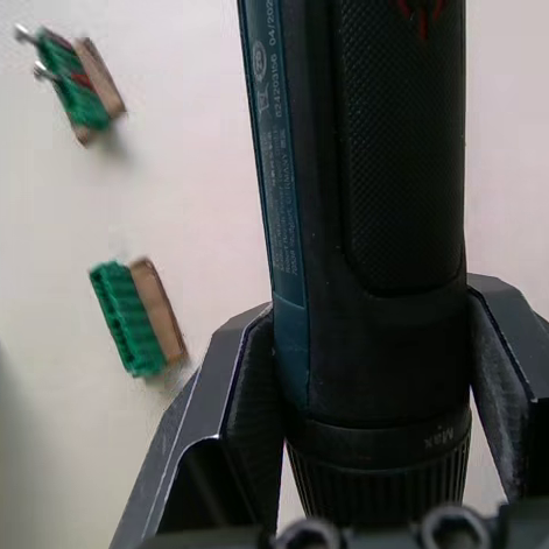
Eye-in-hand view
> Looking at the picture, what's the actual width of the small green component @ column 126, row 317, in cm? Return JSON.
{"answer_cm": 1.6}
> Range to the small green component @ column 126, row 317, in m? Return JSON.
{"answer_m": 0.185}
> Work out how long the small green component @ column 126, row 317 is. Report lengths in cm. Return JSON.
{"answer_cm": 4.9}
